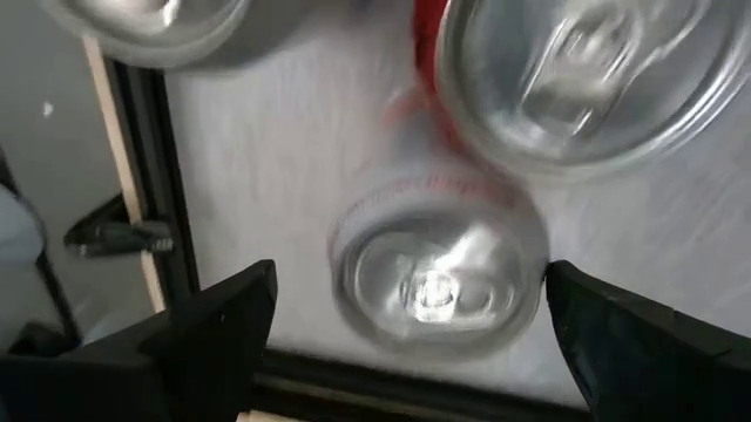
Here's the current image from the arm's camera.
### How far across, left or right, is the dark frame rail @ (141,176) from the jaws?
15.8 centimetres to the left

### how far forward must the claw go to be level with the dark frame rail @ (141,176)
Roughly 13.1 centimetres

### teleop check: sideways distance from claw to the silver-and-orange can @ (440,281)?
0.7 centimetres to the right

